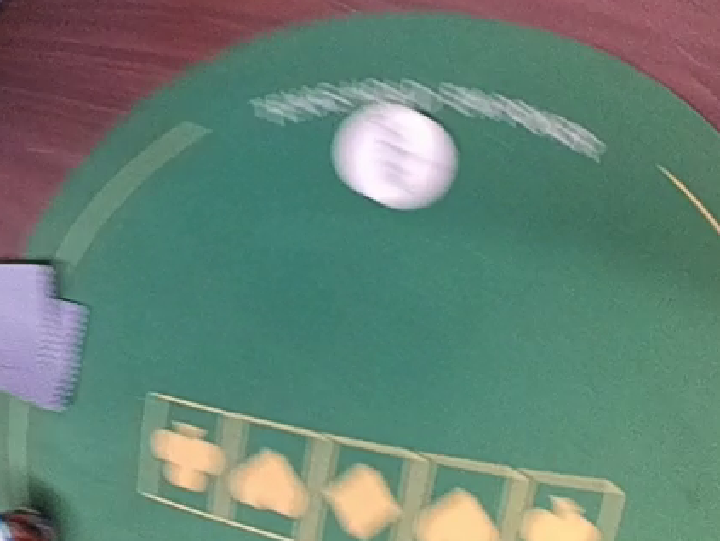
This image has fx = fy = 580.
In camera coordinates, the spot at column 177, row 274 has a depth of 283 mm.
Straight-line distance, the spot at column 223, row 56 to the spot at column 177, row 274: 121 mm.
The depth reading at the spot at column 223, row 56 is 297 mm.
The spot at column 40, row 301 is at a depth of 296 mm.
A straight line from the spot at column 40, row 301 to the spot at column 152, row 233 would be 83 mm long.
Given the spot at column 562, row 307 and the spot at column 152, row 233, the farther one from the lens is the spot at column 152, row 233.
